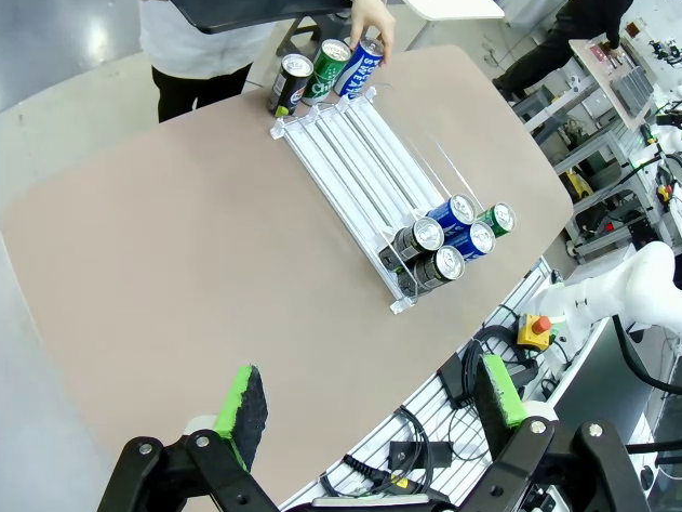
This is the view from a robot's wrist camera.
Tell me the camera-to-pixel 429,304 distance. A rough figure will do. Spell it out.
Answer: Sixty-seven centimetres.
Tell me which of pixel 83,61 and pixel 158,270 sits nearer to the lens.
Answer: Pixel 158,270.
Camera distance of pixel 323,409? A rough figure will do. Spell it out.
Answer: Fifty-five centimetres.
